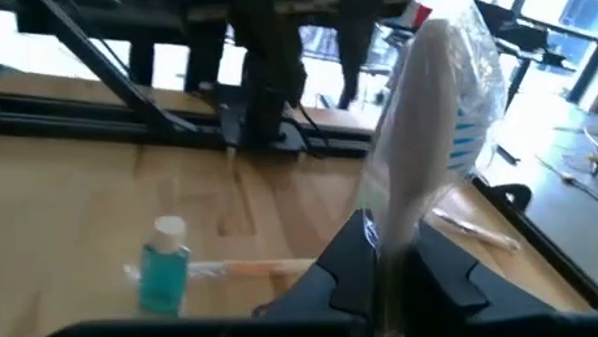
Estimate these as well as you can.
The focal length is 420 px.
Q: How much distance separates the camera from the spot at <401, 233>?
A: 8.4 centimetres
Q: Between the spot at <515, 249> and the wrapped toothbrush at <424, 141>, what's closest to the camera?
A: the wrapped toothbrush at <424, 141>
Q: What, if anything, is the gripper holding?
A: The gripper is holding a long, pale object in clear plastic packaging with blue stripes.
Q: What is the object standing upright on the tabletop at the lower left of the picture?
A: It is a small clear bottle of teal liquid with a whitish cap.
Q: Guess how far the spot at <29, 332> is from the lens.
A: 33.9 centimetres
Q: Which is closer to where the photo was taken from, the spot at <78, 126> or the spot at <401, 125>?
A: the spot at <401, 125>
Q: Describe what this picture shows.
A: A dark gripper holds a long, pale item in clear plastic above a wooden table, where a small bottle of teal liquid and slim plastic-wrapped items sit near a black metal frame.
